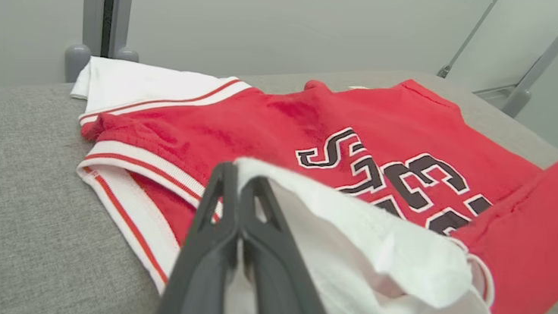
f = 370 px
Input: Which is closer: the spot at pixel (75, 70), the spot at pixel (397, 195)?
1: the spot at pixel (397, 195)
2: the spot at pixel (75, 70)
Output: 1: the spot at pixel (397, 195)
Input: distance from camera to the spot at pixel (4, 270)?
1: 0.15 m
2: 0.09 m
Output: 1: 0.15 m
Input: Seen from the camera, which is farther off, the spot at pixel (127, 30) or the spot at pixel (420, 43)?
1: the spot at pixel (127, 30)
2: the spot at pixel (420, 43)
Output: 2: the spot at pixel (420, 43)
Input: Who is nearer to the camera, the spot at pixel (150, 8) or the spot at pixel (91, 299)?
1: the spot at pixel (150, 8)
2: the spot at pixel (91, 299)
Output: 2: the spot at pixel (91, 299)
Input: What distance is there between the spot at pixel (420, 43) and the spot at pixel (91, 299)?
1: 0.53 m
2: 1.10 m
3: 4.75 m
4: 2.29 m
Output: 2: 1.10 m
